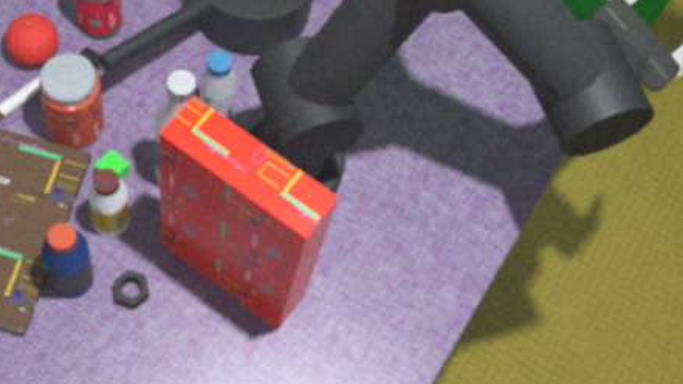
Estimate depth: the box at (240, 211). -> Roughly 1.08 m from the viewpoint.
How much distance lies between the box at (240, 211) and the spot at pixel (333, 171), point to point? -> About 0.29 m apart.
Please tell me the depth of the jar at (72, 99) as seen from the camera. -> Its depth is about 1.25 m.
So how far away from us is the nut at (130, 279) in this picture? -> Roughly 1.29 m.
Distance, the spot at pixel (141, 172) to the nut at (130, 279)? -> Approximately 0.15 m.
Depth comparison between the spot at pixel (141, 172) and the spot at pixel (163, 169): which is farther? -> The spot at pixel (141, 172), I'd say.
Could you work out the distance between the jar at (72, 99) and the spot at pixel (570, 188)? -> Straight line: 1.22 m.
